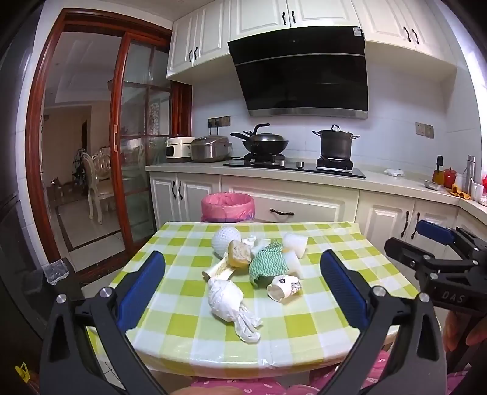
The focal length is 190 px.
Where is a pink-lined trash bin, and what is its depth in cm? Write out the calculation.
Pixel: (222, 206)
Edge pixels: (201, 207), (254, 207)
Apparent size = 254 − 201 = 53 px
Physical size ≈ 23.3 cm
Depth = focal length × physical size ÷ apparent size = 190 × 23.3 ÷ 53 = 83.5 cm
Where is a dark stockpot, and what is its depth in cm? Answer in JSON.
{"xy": [335, 142], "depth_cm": 88.5}
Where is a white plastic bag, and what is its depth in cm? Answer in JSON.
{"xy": [225, 297], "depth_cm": 30.5}
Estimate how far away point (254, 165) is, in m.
1.04
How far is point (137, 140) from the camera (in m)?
1.43
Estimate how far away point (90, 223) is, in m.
2.10
